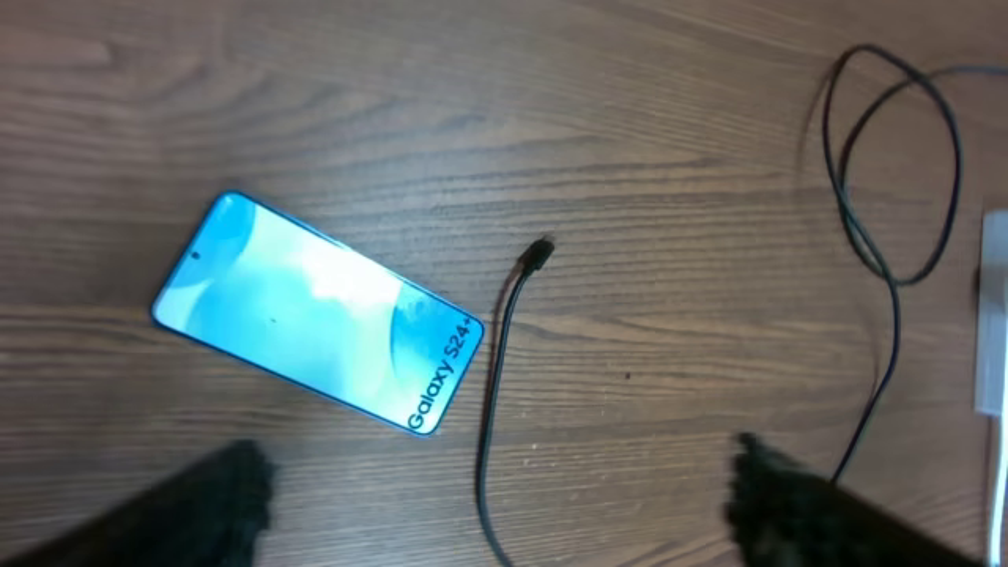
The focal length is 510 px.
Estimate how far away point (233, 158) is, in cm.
25.8
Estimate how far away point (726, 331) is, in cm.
38.7
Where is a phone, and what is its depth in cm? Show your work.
Location: (274, 296)
Endpoints: (185, 251), (457, 387)
Span in the image = √((457 - 185)² + (387 - 251)²) = 304 px
Actual span ≈ 15.6 cm
Distance = focal length · actual span / span in the image = 510 · 15.6 / 304 = 26.2 cm
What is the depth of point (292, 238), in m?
0.26
